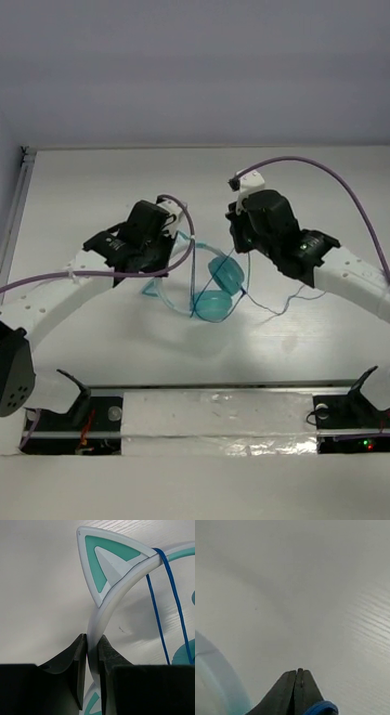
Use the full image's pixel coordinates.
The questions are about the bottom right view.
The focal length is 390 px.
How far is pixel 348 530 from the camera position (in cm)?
34.5

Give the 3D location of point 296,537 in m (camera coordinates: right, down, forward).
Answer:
(0.004, -0.071, 0.347)

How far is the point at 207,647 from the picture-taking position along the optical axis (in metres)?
0.202

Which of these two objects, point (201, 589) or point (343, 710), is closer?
point (343, 710)

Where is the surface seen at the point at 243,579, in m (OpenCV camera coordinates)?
(-0.043, -0.033, 0.344)

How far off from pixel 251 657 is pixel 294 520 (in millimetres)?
128

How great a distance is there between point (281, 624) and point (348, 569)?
75 mm

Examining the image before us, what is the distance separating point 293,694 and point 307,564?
0.239m

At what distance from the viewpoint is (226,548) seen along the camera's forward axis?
35.0cm

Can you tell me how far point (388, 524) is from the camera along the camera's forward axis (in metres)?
0.343

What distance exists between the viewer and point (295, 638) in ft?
1.083

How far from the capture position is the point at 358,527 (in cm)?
34.4

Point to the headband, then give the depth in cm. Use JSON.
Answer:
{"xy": [206, 660], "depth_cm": 19.3}

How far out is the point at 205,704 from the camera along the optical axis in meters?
0.326

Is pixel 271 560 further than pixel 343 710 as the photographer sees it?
Yes

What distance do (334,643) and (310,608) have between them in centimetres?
3.6

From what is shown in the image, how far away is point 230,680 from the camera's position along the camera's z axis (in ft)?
0.655
